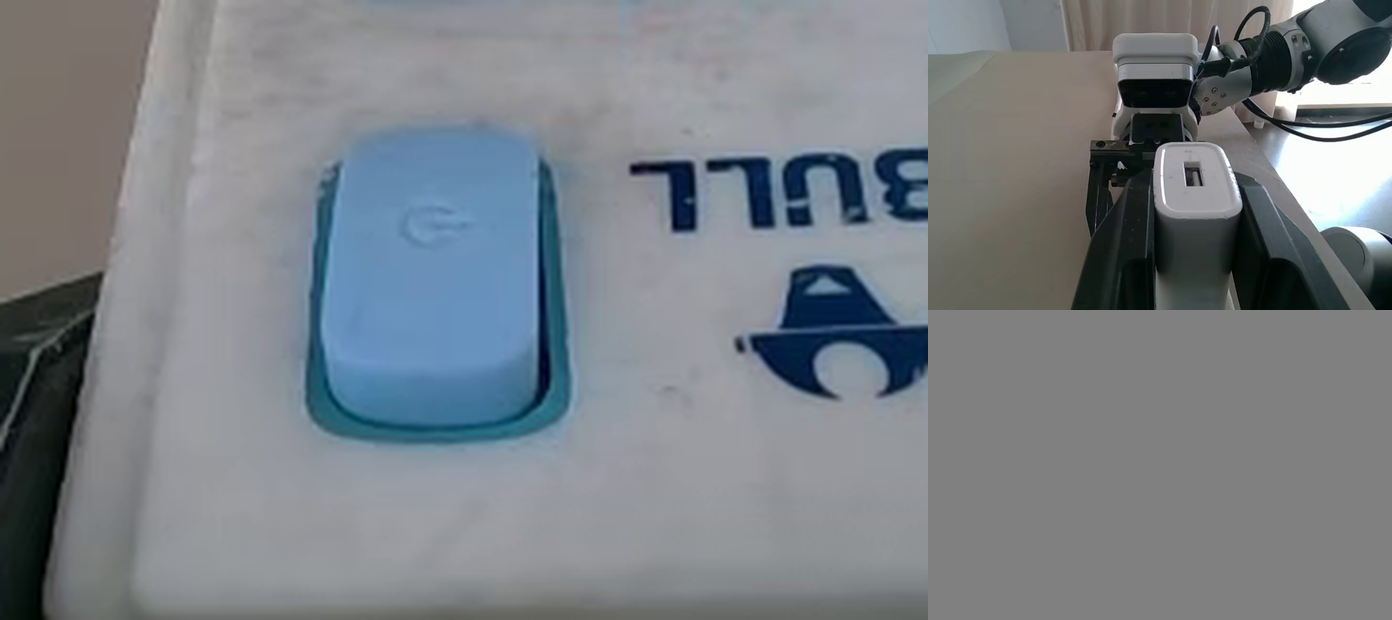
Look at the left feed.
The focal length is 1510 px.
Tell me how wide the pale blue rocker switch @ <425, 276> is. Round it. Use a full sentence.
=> The estimated width of the pale blue rocker switch @ <425, 276> is 1cm.
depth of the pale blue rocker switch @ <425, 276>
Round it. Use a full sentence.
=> The depth of the pale blue rocker switch @ <425, 276> is 7cm.
